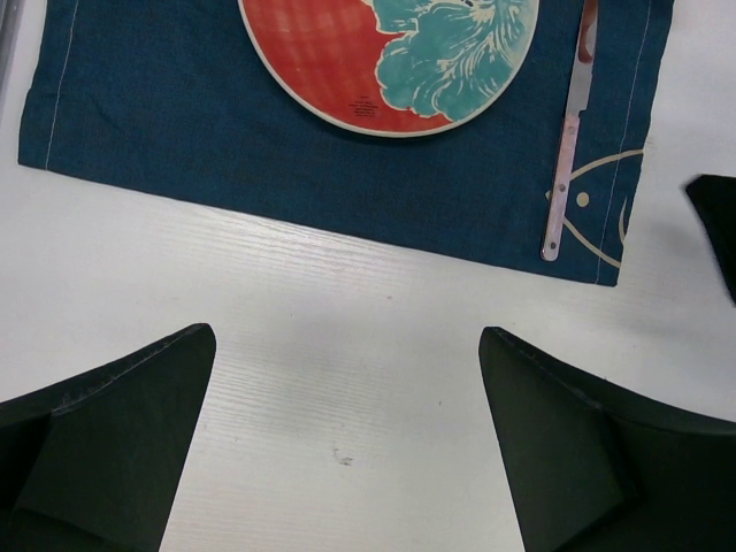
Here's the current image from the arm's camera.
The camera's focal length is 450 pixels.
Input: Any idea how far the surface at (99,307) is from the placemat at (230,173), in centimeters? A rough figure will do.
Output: 13 cm
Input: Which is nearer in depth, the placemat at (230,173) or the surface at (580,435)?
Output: the surface at (580,435)
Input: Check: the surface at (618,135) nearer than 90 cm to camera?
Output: yep
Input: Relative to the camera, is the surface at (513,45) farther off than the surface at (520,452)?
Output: yep
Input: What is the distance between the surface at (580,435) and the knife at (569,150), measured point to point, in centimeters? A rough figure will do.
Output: 33 cm
